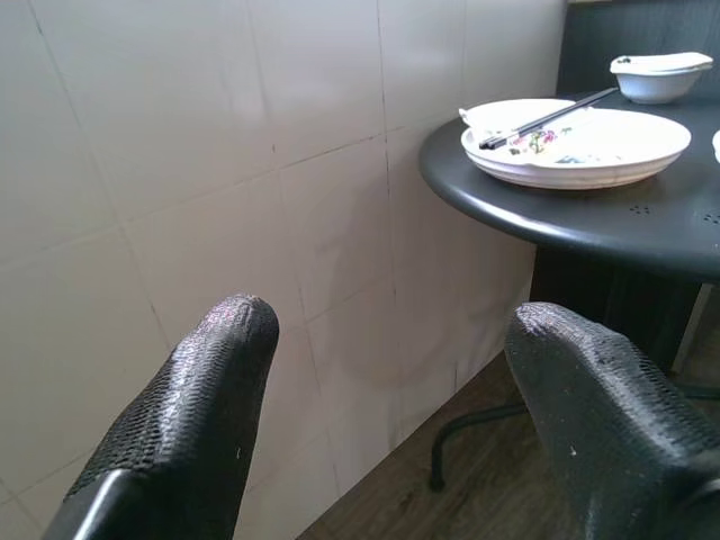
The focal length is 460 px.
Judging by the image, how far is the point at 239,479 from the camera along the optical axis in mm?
77

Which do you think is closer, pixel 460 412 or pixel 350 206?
pixel 350 206

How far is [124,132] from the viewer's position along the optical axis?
0.42m

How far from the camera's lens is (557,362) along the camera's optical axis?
8.2 centimetres

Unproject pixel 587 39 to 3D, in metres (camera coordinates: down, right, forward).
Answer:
(-0.460, 0.444, 0.896)

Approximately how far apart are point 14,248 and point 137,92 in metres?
0.17

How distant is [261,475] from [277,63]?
60.5 centimetres

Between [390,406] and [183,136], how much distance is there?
65.9 cm

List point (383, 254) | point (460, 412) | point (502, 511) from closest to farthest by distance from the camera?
point (383, 254), point (502, 511), point (460, 412)

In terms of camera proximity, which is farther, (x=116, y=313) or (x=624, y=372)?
(x=116, y=313)

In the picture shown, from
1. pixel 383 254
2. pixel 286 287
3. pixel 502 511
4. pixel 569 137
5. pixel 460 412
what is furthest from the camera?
pixel 460 412

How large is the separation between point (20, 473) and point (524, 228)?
54.6cm

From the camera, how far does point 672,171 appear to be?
1.487 feet

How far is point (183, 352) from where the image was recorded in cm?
7.4

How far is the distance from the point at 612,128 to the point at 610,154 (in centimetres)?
4.4

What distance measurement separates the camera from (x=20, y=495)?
46.5 centimetres

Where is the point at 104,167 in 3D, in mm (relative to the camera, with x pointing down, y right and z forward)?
(-97, -242, 420)

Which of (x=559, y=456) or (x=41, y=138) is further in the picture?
(x=41, y=138)

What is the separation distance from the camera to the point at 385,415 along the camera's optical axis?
0.92 metres

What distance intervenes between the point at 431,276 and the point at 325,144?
37.0 centimetres

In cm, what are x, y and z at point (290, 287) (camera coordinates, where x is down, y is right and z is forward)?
(2.3, -10.1, 63.1)

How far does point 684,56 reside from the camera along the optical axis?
0.72 meters

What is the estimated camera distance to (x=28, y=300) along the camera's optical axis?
41.3 centimetres
